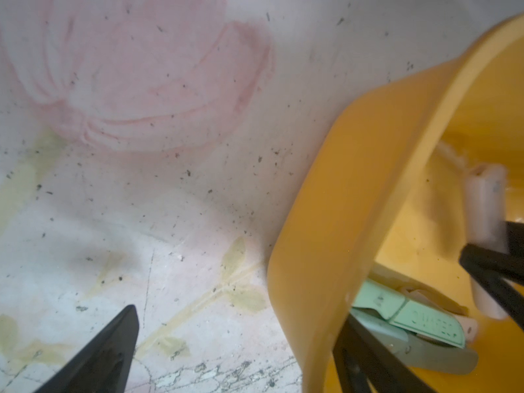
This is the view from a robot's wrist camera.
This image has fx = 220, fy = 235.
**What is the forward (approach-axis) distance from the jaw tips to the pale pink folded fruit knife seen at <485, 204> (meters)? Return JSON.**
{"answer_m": 0.051}

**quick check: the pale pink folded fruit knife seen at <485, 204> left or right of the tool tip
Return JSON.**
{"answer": "right"}

